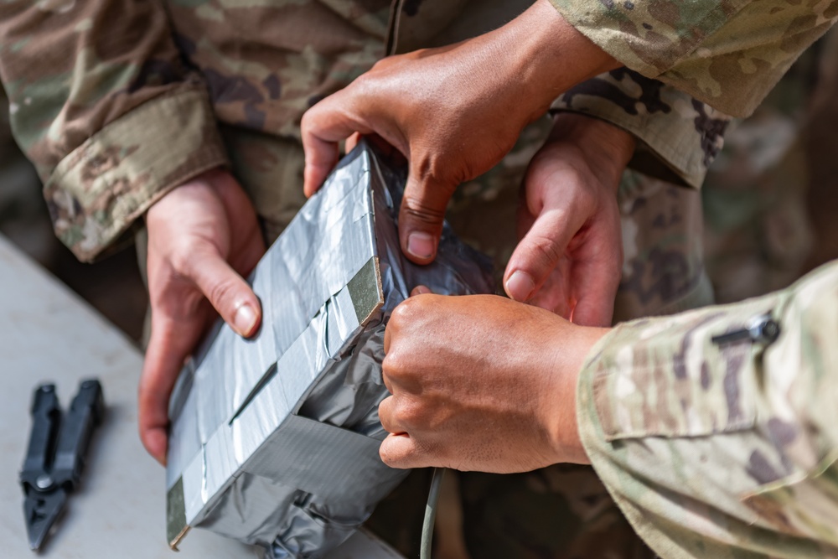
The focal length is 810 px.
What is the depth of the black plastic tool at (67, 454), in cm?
75.2
